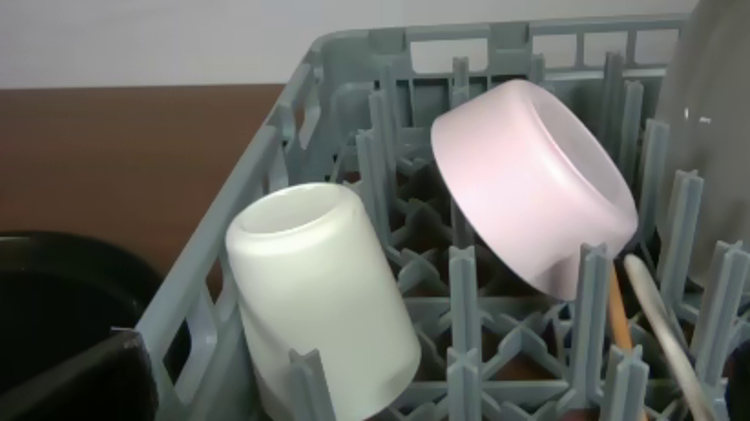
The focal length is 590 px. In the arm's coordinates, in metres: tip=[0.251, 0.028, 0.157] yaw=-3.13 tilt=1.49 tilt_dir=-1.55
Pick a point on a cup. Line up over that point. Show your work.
Cup: pixel (322, 303)
Going straight down, the gripper lands: below the image
Offset right in the image ≈ -0.049 m
Offset up in the image ≈ 0.103 m
Image right, in the arm's axes = (cos(yaw), sin(yaw)) = (cos(-3.13), sin(-3.13)) = (-1.000, -0.012)
Image up, in the arm's axes = (-sin(yaw), cos(yaw)) = (0.012, -1.000)
Move = offset right × image right + offset up × image up = -0.049 × (-1.000, -0.012) + 0.103 × (0.012, -1.000) = (0.050, -0.102) m
New position = tip + move = (0.251, 0.028) + (0.050, -0.102) = (0.301, -0.074) m
Distance to move = √(0.050² + (-0.102)²) = 0.114 m
Already lined up (within 0.02 m)? 0.114 ≥ 0.02, so no
